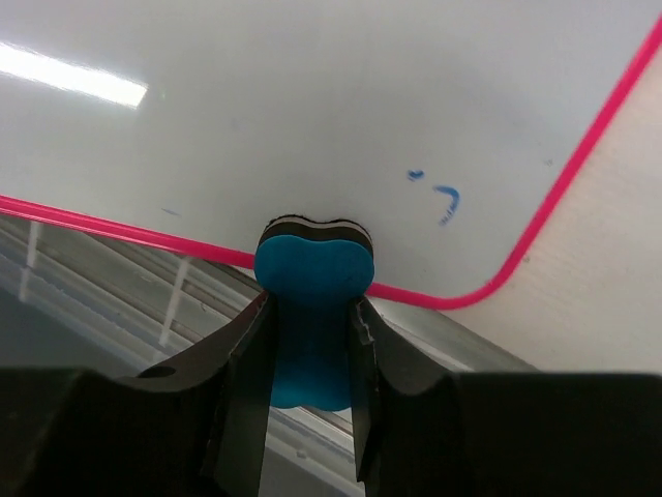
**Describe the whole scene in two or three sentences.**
Two black gripper fingers hold a blue object with a dark pad, which looks like an eraser, over the edge of a white board with a bright pink border. A couple of small blue marks are on the board, and a bright streak of light reflects off its surface. Clear, ridged material and a grey area can be seen below the board, with a pale surface to the right.

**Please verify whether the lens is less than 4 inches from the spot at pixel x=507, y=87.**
No.

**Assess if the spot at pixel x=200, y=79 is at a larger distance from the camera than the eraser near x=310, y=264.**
Yes.

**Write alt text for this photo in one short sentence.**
A black gripper holds a blue eraser at the pink edge of a whiteboard.

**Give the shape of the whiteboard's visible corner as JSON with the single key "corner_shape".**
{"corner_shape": "rounded"}

